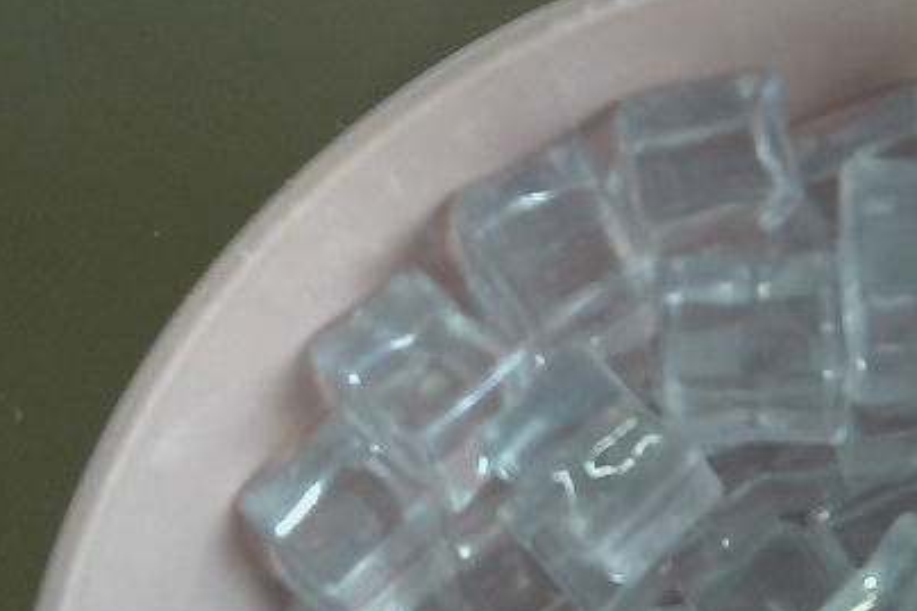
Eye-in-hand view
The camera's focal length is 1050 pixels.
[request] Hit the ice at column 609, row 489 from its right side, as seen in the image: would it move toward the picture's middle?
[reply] Yes.
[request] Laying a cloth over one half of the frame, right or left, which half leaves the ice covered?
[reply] Right.
